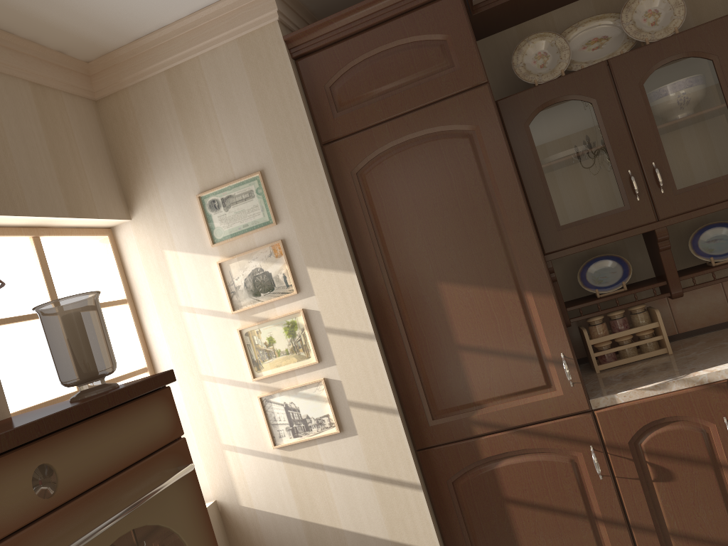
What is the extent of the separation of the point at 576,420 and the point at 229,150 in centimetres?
150

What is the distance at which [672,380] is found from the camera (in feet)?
6.48

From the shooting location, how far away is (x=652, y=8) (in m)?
2.30

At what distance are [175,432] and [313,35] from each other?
141cm

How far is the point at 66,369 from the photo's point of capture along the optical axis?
1.35 metres

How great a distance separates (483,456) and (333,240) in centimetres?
89

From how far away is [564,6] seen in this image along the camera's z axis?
254 cm

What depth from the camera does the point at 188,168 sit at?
2.31 meters

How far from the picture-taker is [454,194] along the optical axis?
82.8 inches

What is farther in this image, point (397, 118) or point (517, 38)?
point (517, 38)

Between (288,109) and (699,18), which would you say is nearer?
(288,109)

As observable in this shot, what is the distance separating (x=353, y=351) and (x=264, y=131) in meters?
0.84

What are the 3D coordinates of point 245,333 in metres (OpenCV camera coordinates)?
(-0.43, 0.22, 2.29)

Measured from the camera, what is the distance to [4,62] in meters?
1.97

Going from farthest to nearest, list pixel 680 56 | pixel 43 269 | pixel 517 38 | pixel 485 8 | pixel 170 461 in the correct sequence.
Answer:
pixel 517 38 > pixel 485 8 > pixel 680 56 > pixel 43 269 > pixel 170 461

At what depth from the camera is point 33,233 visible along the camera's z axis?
6.65 feet

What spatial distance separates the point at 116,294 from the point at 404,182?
117cm

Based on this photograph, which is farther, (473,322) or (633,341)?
(633,341)

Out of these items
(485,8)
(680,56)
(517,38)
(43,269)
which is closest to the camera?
(43,269)

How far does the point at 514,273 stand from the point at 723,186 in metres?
0.80

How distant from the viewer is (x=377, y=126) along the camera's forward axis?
2.16m

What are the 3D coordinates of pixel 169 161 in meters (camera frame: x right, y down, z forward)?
(-0.72, -0.41, 2.33)

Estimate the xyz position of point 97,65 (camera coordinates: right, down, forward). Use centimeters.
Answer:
(-99, -77, 235)
